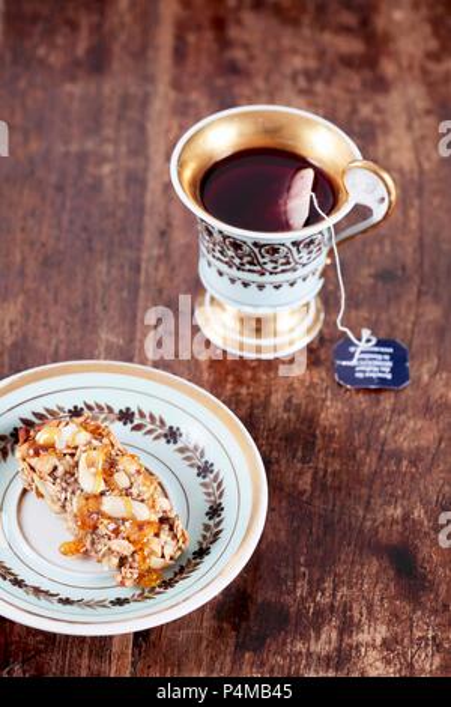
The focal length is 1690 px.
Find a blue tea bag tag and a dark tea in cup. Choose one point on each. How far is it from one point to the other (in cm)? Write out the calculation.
Blue tea bag tag: at (372, 364), depth ~ 72.3 cm
Dark tea in cup: at (266, 190), depth ~ 71.0 cm
Gap across the image ~ 8.6 cm
Depth gap = 72.3 - 71.0 = 1.3 cm
Total distance = sqrt(gap across the image**2 + depth gap**2) = sqrt(8.6**2 + 1.3**2) = 8.7 cm
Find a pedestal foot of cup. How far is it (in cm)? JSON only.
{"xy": [259, 328], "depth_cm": 72.9}
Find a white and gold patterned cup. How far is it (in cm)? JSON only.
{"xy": [271, 262], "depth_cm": 69.0}
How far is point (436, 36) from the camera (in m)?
0.869
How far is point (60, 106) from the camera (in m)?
0.813
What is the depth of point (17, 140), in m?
0.794
